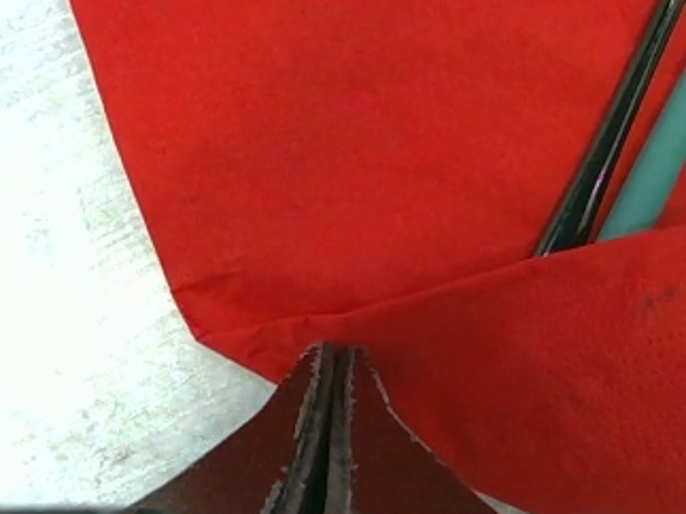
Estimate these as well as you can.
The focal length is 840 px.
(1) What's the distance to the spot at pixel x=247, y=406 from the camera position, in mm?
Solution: Roughly 153 mm from the viewpoint.
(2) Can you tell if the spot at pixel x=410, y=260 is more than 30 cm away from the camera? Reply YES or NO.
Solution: NO.
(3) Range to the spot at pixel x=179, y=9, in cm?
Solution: 15.6 cm.
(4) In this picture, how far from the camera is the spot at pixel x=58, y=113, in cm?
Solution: Roughly 15.5 cm from the viewpoint.
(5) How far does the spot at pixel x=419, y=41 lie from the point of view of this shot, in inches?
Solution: Roughly 6.2 in from the viewpoint.
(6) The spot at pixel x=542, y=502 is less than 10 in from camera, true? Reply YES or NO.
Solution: YES.
